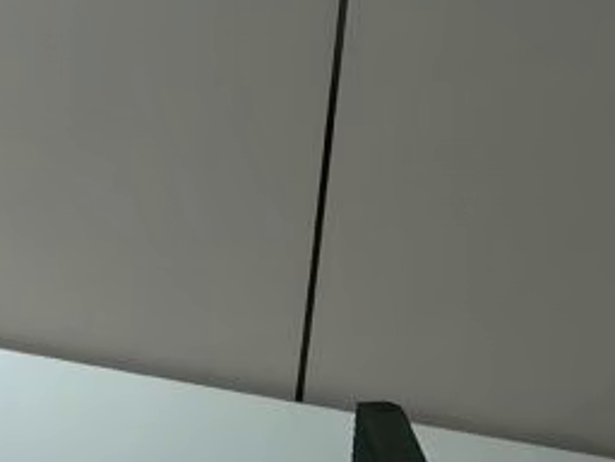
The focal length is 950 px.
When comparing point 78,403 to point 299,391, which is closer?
point 78,403

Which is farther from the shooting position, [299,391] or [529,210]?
[299,391]

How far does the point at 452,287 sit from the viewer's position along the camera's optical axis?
21.57 inches

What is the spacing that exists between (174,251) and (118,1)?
15.0 cm

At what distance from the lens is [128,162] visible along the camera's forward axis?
54.2 centimetres

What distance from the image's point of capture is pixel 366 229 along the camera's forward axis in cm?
54.1

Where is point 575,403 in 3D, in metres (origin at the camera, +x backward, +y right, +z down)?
(-0.566, 0.146, 0.095)

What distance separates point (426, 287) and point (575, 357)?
88 mm

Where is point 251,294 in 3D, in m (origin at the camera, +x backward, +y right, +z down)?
(-0.566, -0.035, 0.038)

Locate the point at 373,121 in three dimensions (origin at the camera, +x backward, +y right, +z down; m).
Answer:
(-0.516, 0.033, -0.058)

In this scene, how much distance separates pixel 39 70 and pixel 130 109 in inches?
2.29

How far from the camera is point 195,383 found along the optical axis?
0.595 metres

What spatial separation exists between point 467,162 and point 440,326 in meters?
0.098

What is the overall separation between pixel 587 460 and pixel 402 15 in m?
0.266

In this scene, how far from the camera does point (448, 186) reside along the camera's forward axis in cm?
52.5

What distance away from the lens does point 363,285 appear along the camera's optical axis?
0.554 m

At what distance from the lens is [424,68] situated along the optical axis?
0.502 m

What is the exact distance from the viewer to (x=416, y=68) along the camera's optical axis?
19.77 inches

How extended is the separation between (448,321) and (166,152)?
184 mm

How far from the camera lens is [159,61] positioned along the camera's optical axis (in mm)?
516
